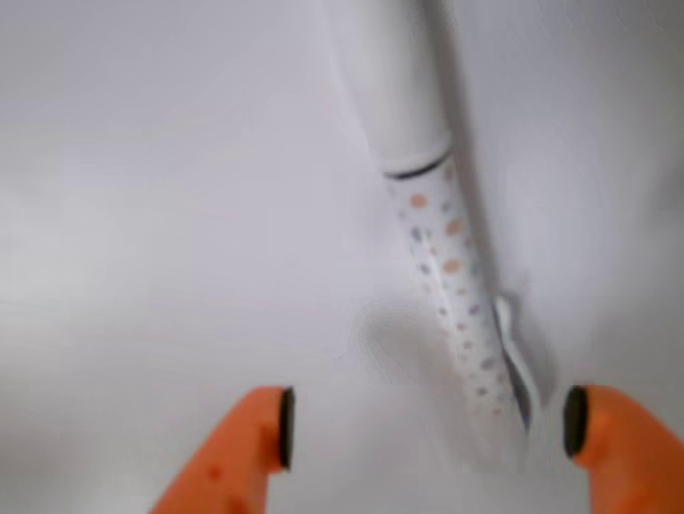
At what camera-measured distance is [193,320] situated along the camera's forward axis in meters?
0.09

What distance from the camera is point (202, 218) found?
0.08 metres

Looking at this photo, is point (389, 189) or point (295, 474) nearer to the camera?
point (389, 189)

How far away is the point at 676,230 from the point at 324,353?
0.229ft

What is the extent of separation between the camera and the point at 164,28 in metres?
0.07

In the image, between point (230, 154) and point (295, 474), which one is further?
point (295, 474)

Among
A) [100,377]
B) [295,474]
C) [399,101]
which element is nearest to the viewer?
[399,101]

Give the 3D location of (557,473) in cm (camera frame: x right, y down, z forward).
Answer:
(5.9, 5.9, 12.6)

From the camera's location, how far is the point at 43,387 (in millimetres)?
100

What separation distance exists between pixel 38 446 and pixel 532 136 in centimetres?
12.6

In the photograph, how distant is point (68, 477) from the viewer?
0.390 feet

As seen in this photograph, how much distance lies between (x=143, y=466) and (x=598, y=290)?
11.3 cm

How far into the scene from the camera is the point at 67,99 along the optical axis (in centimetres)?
7.0

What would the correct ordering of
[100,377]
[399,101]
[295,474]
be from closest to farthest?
[399,101]
[100,377]
[295,474]

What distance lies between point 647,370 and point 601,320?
0.072 ft

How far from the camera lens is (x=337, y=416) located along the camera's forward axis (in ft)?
0.36

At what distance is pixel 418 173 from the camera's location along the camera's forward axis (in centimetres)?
7.0

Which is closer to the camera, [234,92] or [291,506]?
[234,92]

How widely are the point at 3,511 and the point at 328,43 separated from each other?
0.482ft

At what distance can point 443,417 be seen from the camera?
111 mm

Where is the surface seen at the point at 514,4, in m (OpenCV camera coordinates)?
(0.023, -0.033, 0.065)

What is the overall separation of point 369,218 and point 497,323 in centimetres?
3.5

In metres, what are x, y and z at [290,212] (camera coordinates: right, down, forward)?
(-0.009, -0.007, 0.080)
